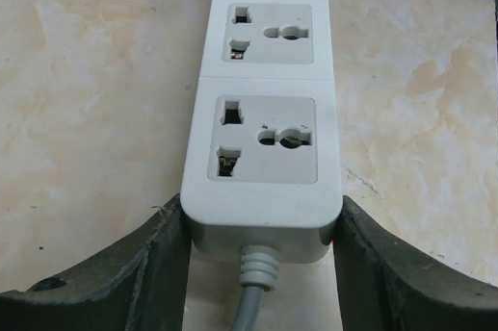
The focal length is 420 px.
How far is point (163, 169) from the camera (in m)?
0.175
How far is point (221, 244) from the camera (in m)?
0.127
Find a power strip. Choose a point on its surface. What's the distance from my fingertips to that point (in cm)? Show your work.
Where the fingertips would meet: pixel (263, 206), depth ≈ 14.9 cm
Power strip: pixel (260, 194), depth ≈ 12.3 cm
Forward = object depth − fingertip depth = 12.3 − 14.9 = -2.6 cm
Right of the fingertips ≈ -0.1 cm
Down from the fingertips ≈ -0.7 cm
Straight-line distance = √(forward² + right² + down²) = √((-2.6)² + (-0.1)² + (-0.7)²) = 2.7 cm
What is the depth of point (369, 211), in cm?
18.1
